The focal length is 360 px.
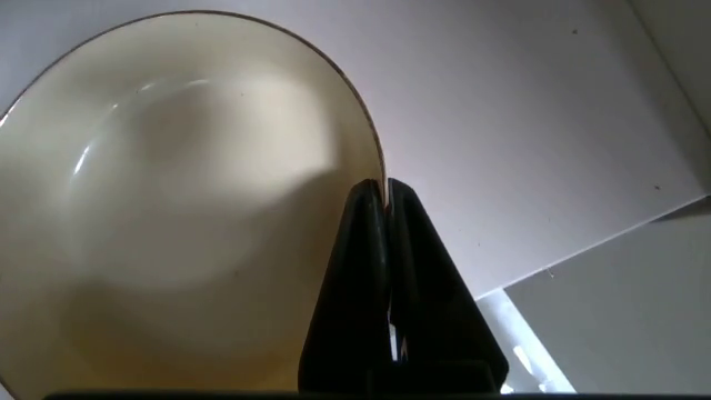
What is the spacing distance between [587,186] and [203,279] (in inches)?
9.53

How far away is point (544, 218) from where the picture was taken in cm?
23.8

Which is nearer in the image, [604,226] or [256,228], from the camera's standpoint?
[256,228]

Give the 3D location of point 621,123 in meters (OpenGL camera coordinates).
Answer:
(0.178, 0.050, -0.240)

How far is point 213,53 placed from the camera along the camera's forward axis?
0.162m

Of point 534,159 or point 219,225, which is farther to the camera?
point 534,159

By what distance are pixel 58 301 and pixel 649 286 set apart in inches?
15.61

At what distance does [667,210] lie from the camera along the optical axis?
24.4 centimetres

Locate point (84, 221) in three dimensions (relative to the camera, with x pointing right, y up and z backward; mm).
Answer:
(-125, -11, -169)

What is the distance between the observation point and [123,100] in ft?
0.566

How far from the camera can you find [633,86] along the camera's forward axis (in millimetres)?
234

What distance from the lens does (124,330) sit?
0.162 meters

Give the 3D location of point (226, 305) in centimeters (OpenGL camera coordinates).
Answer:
(-5.7, -4.8, -16.2)

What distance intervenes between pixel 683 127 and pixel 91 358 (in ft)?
1.137

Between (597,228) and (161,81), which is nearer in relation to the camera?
(161,81)

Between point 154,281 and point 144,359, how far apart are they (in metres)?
0.033

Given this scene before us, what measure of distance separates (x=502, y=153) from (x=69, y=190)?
23.9cm

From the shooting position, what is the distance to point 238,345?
158mm

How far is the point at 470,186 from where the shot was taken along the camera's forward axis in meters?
0.226

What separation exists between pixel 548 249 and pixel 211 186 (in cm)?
20.9

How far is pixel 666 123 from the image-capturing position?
23.0 centimetres
